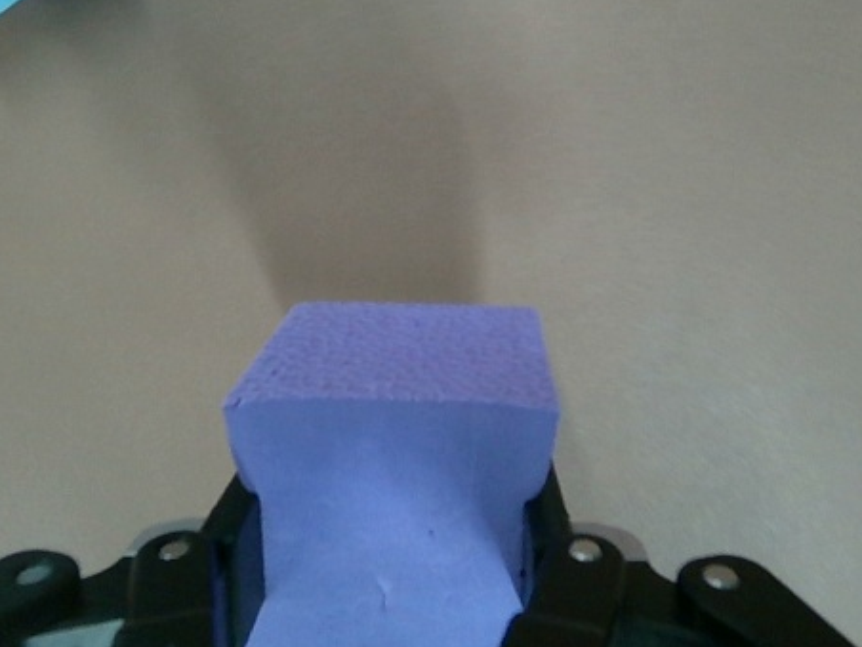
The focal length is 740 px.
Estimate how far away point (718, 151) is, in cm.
22.9
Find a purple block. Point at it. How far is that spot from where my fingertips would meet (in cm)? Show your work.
Where the fingertips would meet: pixel (398, 513), depth ≈ 16.4 cm
Purple block: pixel (393, 426), depth ≈ 13.1 cm
Ahead = object depth - fingertip depth = 13.1 - 16.4 = -3.3 cm
Right of the fingertips ≈ 0.1 cm
Down from the fingertips ≈ -2.8 cm
Straight-line distance = √(ahead² + right² + down²) = √((-3.3)² + 0.1² + (-2.8)²) = 4.3 cm
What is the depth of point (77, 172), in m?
0.252
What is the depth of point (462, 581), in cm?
13.5
